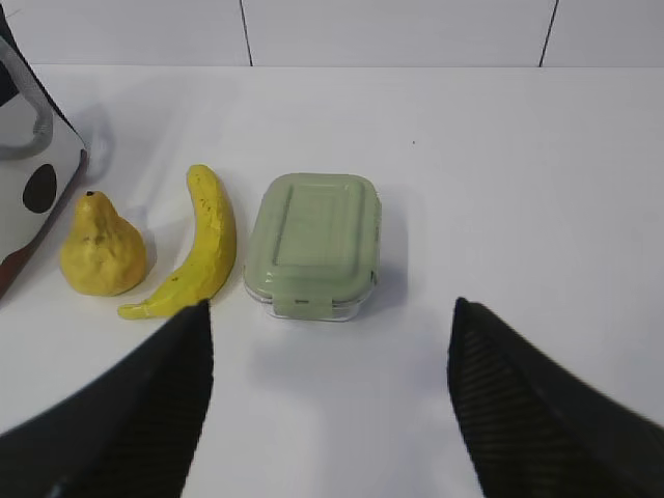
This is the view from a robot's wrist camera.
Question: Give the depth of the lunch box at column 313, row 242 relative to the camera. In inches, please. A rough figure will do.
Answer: 16in

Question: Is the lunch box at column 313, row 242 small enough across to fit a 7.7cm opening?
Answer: no

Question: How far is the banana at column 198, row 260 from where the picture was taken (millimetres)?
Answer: 434mm

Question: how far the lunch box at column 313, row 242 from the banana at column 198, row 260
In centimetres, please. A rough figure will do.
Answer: 10cm

